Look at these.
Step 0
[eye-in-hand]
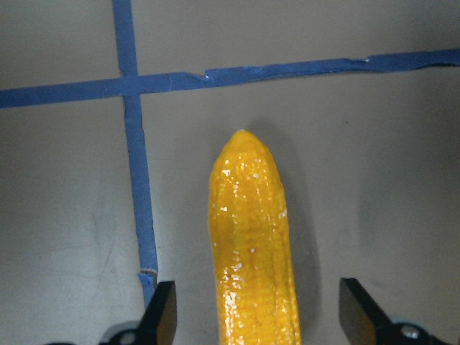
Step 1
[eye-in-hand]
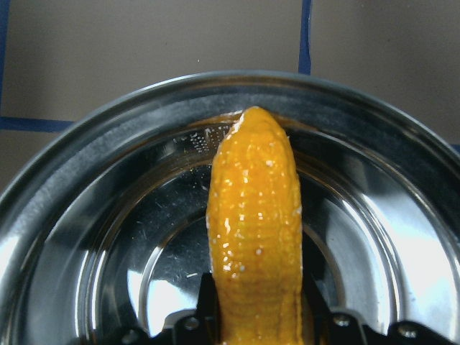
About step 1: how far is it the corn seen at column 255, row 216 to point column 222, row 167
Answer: roughly 26 millimetres
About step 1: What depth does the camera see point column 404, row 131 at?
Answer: Around 158 millimetres.
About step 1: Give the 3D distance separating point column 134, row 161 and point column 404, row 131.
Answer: Around 137 millimetres, point to point.
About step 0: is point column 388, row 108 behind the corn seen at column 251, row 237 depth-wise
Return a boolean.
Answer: true
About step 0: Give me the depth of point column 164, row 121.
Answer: Looks like 183 millimetres.
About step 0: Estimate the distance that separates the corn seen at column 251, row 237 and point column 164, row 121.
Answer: Roughly 79 millimetres.
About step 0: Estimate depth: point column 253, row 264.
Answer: That's 156 millimetres.
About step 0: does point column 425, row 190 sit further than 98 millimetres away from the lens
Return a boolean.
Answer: true
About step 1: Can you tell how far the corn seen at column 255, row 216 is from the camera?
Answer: Approximately 140 millimetres.
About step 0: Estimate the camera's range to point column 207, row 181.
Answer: It's roughly 185 millimetres from the lens.
